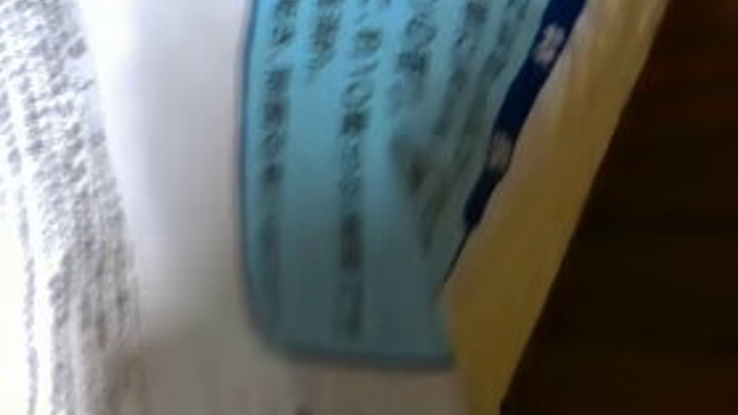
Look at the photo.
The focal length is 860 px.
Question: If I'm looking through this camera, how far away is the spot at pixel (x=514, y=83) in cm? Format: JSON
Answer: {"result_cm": 8.3}

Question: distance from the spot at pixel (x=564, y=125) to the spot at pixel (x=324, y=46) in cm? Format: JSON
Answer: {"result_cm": 2.6}

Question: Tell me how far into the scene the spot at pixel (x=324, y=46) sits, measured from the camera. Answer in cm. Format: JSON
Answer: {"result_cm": 8.0}

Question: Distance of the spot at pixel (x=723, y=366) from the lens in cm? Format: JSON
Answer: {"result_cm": 12.2}

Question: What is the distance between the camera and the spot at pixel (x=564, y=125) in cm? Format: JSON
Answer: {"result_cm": 9.0}

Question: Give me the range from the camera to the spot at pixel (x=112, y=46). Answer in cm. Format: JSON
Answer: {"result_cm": 9.9}

